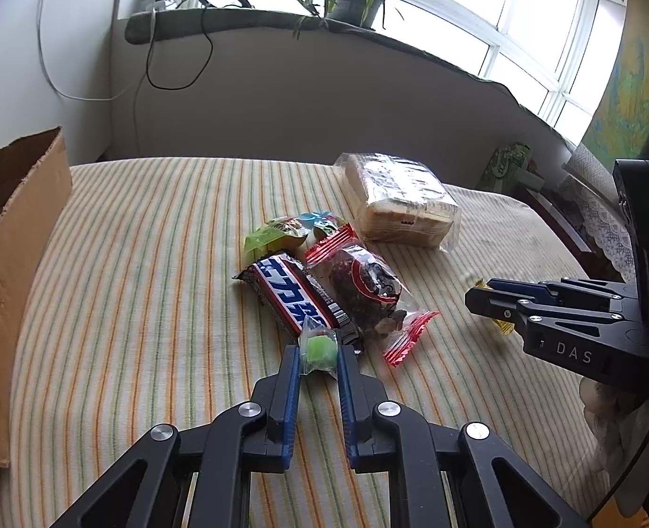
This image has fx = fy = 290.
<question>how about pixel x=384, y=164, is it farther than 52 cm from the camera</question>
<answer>No</answer>
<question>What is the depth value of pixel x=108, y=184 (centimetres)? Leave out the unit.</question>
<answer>20.7</answer>
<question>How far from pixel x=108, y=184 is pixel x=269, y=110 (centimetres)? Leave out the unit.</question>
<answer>46.9</answer>
